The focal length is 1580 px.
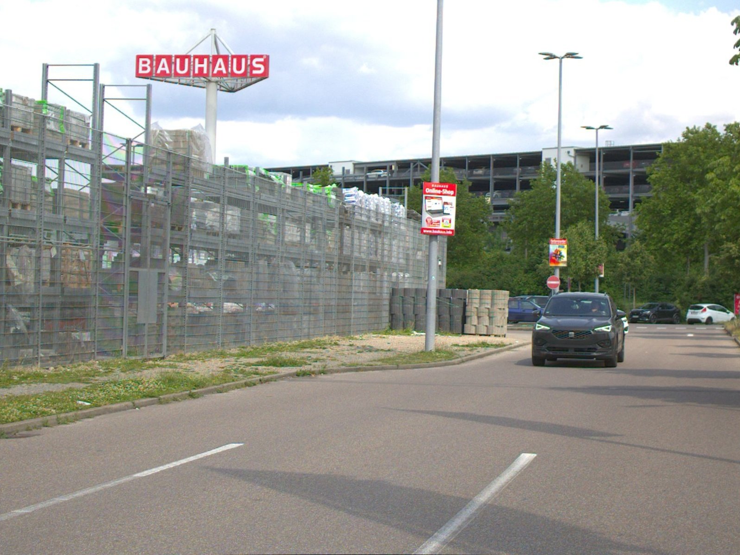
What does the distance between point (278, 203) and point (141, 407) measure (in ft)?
61.5

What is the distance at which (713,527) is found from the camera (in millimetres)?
10793

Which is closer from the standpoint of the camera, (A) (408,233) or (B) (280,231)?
(B) (280,231)

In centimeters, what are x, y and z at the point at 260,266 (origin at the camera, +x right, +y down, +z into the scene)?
(-259, -26, 3752)

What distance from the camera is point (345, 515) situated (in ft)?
35.6

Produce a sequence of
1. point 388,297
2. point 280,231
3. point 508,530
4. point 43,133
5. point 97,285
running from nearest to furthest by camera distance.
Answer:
1. point 508,530
2. point 43,133
3. point 97,285
4. point 280,231
5. point 388,297

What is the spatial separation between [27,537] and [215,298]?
24.3m

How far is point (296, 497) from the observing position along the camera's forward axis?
1162 centimetres

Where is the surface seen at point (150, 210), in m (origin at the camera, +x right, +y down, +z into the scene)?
(-4.17, -1.27, 29.99)

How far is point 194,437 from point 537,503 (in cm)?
579

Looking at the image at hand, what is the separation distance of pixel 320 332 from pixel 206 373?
654 inches

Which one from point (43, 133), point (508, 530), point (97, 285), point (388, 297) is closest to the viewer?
point (508, 530)

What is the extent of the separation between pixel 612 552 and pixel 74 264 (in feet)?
65.1

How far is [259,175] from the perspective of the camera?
37068 mm

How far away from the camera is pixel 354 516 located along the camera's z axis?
35.4 feet

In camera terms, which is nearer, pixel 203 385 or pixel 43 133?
pixel 203 385

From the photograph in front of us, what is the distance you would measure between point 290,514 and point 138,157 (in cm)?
1919

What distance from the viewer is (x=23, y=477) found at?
12817 millimetres

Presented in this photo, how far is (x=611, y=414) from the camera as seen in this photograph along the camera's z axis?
2089 centimetres

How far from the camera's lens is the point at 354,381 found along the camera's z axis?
2749 cm

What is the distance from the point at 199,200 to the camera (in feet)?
108

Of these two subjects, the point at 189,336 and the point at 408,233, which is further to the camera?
the point at 408,233

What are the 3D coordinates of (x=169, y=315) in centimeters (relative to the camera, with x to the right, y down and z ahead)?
(-395, 75, 3116)
